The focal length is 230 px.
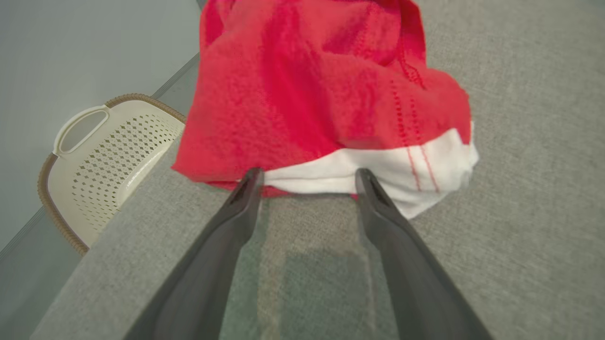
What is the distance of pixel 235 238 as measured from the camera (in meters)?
0.077

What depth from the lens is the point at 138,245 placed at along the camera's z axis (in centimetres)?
12.6

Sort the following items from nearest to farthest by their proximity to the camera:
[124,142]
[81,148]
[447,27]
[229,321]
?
[229,321]
[447,27]
[81,148]
[124,142]

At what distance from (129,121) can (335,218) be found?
0.555 metres

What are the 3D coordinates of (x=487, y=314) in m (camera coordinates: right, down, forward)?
(0.074, 0.062, 0.088)

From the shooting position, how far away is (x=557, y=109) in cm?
12.2

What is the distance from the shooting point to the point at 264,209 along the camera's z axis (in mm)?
120

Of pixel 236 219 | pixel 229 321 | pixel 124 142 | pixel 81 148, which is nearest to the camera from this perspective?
pixel 236 219

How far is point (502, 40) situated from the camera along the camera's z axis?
15.1 centimetres

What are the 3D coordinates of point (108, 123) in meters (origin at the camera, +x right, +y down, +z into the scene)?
(-0.405, -0.077, 0.464)

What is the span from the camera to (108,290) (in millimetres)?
118

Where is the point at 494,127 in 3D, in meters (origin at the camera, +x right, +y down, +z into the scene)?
(0.104, -0.018, 0.122)

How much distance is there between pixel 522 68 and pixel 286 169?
0.527ft

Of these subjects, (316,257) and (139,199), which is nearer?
(316,257)

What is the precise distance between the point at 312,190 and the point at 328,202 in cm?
1.3

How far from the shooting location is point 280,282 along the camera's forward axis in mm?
104

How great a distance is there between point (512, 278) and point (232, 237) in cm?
11.5

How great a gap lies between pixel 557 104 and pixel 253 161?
0.173 metres

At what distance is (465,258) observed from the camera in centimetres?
9.7

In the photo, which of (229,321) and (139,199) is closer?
(229,321)

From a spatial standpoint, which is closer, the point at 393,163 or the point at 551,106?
the point at 393,163

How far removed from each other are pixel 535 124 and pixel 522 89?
0.026 meters

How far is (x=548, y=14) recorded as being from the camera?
160 millimetres
